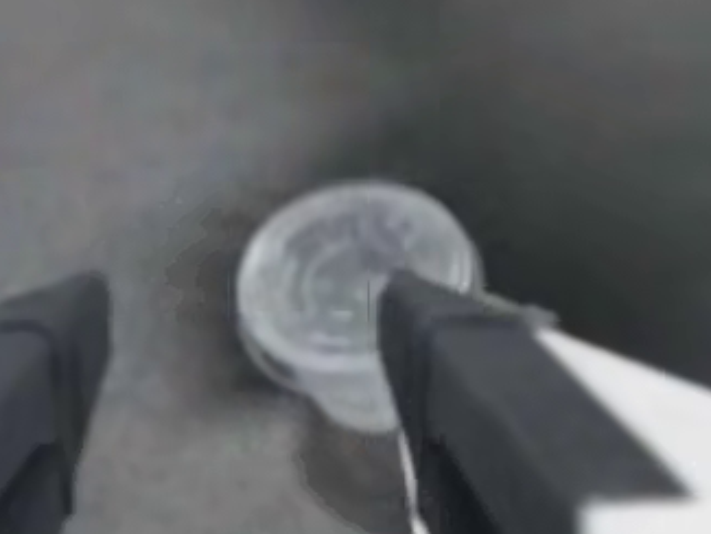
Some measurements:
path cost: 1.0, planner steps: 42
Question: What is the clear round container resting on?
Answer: The clear round container is on a grey surface.

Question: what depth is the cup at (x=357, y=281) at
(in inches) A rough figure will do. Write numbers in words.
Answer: ten inches

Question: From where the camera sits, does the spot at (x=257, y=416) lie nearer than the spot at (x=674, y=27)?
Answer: yes

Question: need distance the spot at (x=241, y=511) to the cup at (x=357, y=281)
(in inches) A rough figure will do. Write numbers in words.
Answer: two inches

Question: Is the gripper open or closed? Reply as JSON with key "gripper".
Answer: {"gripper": "open"}

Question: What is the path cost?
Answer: The path cost is 1.0.

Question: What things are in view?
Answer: Gripper fingers, a clear round container, a grey surface

